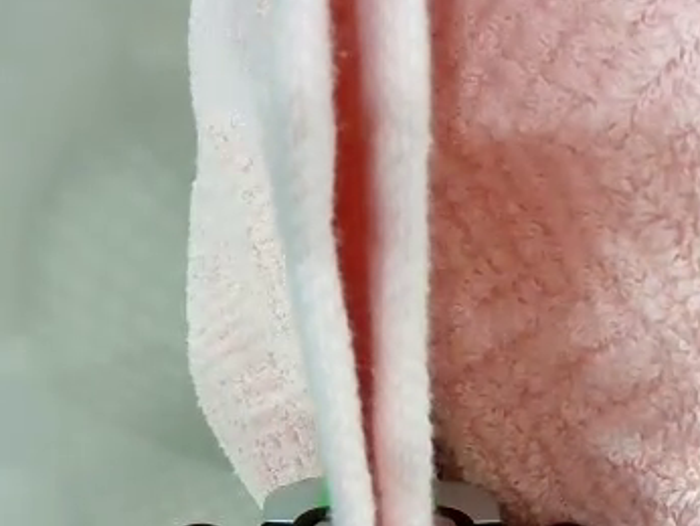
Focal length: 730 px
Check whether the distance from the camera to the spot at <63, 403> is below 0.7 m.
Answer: yes
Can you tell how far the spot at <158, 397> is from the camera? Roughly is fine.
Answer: 51 cm
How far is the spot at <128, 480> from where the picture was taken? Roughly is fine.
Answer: 53 cm
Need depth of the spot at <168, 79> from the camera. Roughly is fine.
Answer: 45 cm
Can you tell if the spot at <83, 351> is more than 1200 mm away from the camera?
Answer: no
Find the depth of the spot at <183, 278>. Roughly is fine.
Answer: 49 cm
